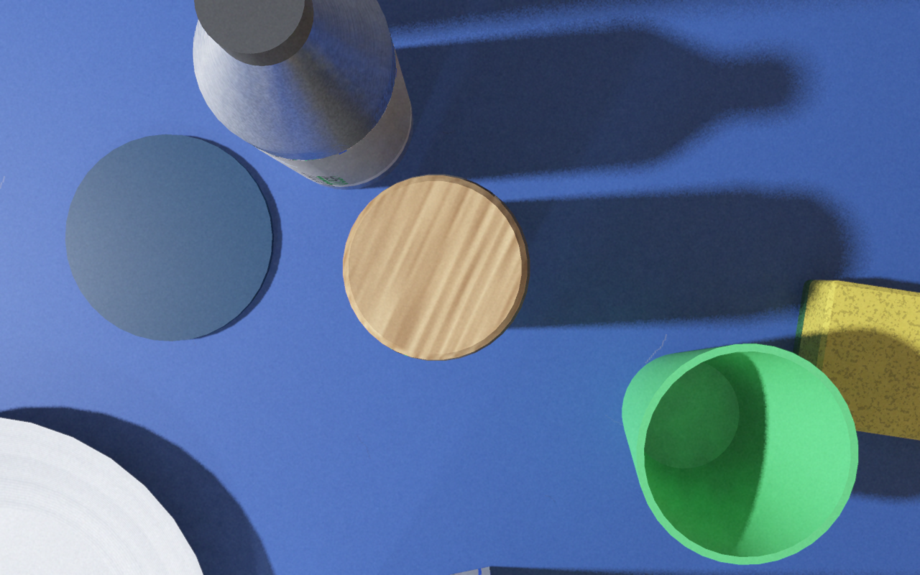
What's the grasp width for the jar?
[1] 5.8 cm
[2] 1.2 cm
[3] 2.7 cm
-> [1] 5.8 cm
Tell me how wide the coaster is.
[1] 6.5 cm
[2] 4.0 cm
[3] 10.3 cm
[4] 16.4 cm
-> [3] 10.3 cm
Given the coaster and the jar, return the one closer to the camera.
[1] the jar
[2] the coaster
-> [1] the jar
